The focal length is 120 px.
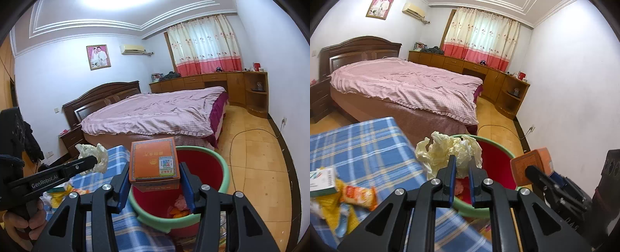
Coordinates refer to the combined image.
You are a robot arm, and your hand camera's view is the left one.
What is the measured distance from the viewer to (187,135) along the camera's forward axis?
667 millimetres

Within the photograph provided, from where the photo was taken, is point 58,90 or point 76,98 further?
point 76,98

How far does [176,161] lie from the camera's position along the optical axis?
101mm

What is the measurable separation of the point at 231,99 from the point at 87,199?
2954 mm

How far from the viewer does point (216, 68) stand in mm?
2349

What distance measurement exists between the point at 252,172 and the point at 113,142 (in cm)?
136.3

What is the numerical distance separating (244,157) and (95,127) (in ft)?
5.985

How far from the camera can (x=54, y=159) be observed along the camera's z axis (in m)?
1.609

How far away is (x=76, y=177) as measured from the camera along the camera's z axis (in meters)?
0.376

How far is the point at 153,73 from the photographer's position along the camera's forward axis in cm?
352.2

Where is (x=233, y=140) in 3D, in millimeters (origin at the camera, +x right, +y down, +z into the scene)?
(947, 66, 1225)

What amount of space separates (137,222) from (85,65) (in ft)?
9.195

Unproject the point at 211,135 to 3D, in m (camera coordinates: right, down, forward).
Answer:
(0.318, 0.003, 0.628)

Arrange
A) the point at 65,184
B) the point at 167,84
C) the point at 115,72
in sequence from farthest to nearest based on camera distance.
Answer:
the point at 167,84 > the point at 115,72 > the point at 65,184

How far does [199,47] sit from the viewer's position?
2328 mm

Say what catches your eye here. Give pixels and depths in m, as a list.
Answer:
- orange box [154,159]: 0.105 m

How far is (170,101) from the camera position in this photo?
1.439 meters

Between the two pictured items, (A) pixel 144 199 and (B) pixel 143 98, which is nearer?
(A) pixel 144 199
